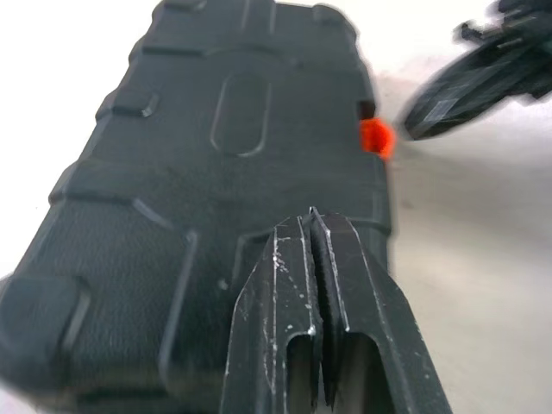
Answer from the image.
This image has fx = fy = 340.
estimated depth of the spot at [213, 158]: 13.7 cm.
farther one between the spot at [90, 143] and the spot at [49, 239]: The spot at [90, 143].
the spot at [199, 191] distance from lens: 12.4 cm.
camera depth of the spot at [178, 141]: 14.1 cm.
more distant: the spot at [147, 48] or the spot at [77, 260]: The spot at [147, 48].
